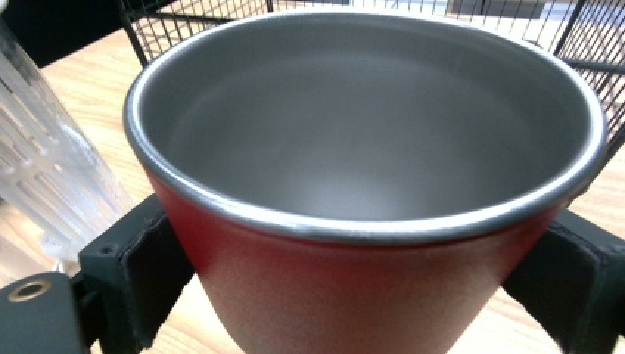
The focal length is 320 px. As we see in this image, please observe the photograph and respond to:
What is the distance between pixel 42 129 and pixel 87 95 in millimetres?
289

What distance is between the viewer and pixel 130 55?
1.417 feet

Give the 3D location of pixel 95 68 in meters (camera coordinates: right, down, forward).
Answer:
(-0.283, -0.141, 0.415)

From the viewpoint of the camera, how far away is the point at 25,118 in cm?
12.4

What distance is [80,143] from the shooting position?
145 mm

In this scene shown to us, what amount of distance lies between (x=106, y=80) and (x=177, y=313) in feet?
1.096

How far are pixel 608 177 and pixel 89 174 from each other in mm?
319

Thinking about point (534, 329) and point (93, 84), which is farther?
point (93, 84)

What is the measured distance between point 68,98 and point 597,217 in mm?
500

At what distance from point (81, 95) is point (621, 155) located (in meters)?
0.516

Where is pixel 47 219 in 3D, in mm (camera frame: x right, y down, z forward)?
(-121, 19, 146)

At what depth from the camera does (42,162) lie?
0.134 m

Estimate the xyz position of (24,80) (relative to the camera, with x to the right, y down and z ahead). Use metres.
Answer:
(-0.108, -0.036, 0.120)

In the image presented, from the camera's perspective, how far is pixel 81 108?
347 millimetres

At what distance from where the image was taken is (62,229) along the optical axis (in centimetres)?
15.3

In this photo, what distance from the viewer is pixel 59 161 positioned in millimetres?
139

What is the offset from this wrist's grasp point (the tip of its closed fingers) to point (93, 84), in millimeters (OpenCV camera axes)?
(-271, -117, 270)

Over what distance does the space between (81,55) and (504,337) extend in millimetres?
571

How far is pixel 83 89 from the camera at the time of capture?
37.6cm

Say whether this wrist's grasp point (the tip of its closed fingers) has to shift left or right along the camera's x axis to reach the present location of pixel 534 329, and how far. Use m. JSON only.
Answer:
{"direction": "right", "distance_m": 0.101}

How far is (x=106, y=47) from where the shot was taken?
45.9 cm
